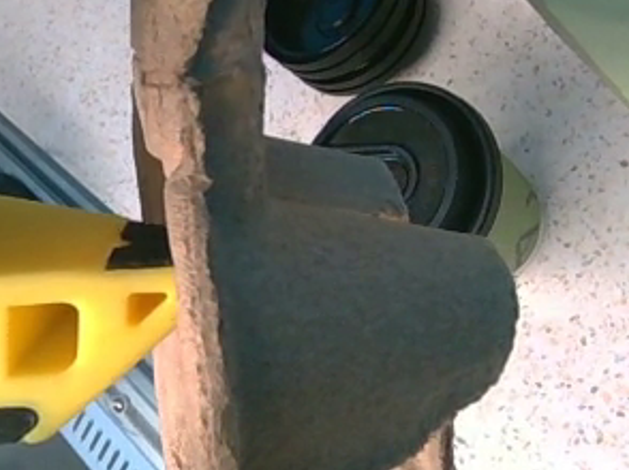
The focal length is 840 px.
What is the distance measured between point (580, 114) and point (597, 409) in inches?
5.67

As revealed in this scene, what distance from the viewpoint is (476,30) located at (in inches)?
18.57

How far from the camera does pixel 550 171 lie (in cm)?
43.9

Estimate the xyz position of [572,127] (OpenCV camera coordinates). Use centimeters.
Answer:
(12.7, -5.4, 43.6)

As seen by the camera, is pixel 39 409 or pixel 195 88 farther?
pixel 39 409

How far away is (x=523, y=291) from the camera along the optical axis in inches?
17.18

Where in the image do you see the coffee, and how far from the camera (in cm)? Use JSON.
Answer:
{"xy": [420, 161], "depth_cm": 34.2}

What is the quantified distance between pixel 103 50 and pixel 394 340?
1.898ft

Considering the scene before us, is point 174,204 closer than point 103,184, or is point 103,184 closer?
point 174,204

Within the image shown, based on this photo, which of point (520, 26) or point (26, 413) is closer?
point (26, 413)

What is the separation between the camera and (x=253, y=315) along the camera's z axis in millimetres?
91

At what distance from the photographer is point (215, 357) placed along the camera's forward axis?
0.082m

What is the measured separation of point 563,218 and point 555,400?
8.9 cm

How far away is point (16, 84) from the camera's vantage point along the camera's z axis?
0.688 meters

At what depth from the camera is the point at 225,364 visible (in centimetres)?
8.4

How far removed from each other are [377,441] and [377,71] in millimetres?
375

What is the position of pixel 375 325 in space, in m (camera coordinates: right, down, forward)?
(0.007, 0.011, 0.104)

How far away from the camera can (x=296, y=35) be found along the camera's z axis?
18.90 inches
